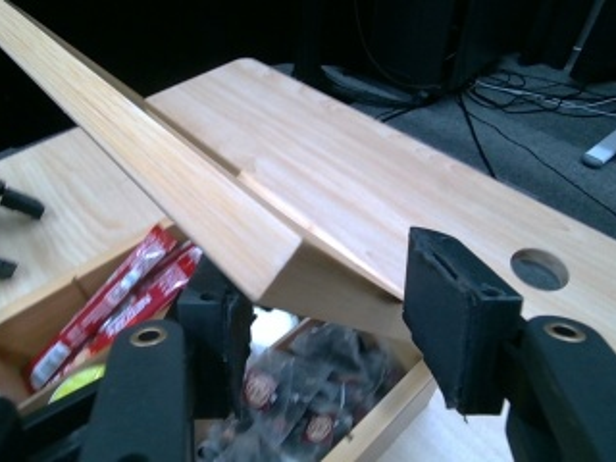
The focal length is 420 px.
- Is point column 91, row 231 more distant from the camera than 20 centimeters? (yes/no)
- yes
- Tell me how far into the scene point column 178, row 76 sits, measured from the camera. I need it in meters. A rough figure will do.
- 1.28 meters
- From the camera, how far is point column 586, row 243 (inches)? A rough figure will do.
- 16 inches
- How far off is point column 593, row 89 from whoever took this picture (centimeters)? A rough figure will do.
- 183 centimeters
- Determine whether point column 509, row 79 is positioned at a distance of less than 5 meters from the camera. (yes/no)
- yes
